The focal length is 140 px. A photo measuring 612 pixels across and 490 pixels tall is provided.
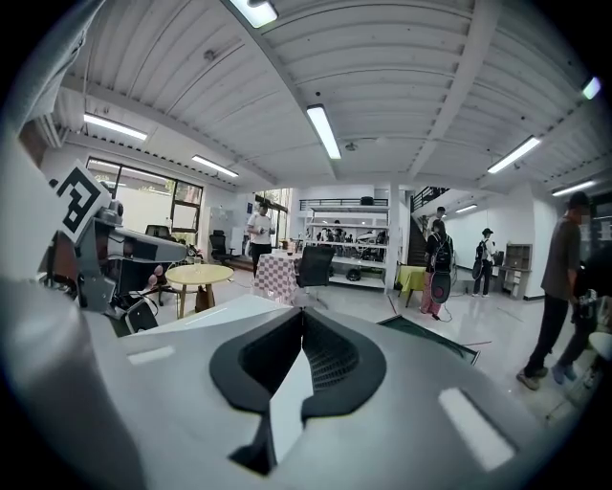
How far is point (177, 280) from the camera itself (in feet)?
2.77

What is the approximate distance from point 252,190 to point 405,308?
17.932 feet

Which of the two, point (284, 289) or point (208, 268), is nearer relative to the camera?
point (208, 268)

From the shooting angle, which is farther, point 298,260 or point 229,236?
point 229,236

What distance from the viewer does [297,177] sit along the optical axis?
4.24 m

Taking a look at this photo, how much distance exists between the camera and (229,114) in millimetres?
1687

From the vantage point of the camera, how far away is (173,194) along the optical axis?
3.40 m

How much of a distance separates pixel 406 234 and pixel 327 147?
4.62 meters

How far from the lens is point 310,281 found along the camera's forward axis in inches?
79.80

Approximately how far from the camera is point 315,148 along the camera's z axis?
2.69 m

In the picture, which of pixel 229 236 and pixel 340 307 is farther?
pixel 229 236

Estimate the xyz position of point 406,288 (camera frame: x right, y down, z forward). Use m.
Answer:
(1.748, 0.838, 2.118)

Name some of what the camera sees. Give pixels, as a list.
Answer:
- dark green box (436,337)

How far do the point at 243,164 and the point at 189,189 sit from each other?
93.47 inches

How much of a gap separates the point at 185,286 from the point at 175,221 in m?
4.02

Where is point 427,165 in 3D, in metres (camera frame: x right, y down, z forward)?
(2.762, -1.681, 2.454)

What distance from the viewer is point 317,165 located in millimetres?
3370

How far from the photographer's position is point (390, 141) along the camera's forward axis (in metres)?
2.08
